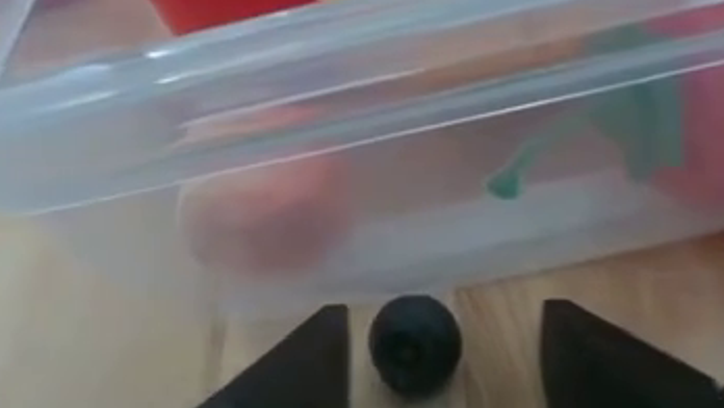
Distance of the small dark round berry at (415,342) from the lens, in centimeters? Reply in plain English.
The small dark round berry at (415,342) is at a depth of 9.9 centimeters.
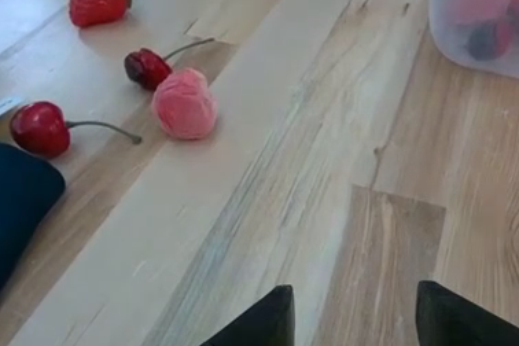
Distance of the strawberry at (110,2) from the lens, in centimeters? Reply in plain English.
The strawberry at (110,2) is at a depth of 26.1 centimeters.
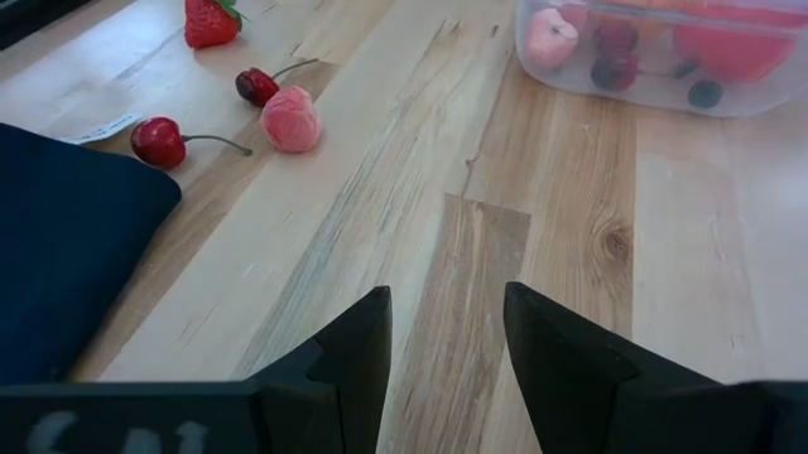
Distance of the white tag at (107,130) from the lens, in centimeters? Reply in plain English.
The white tag at (107,130) is at a depth of 20.9 centimeters.
